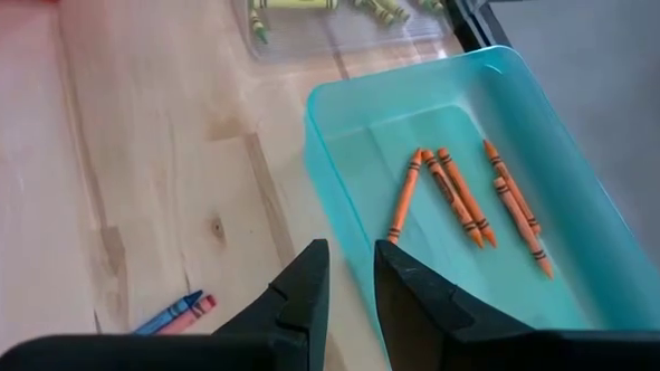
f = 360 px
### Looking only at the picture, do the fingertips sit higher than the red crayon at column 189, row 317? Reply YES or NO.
YES.

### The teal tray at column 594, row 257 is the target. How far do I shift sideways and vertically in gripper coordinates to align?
In the gripper's frame, pointing the fingers straight at the teal tray at column 594, row 257 calls for a shift of 20.1 cm to the right and 8.5 cm down.

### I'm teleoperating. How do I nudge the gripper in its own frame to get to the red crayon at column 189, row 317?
Using the gripper's own axes, the move from the fingertips to the red crayon at column 189, row 317 is 9.5 cm to the left, 9.6 cm down and 9.3 cm forward.

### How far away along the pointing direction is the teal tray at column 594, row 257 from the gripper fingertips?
Still 15.1 cm.

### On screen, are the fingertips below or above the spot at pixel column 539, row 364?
In the picture, the fingertips are above the spot at pixel column 539, row 364.

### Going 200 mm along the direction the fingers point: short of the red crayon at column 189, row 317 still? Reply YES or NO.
NO

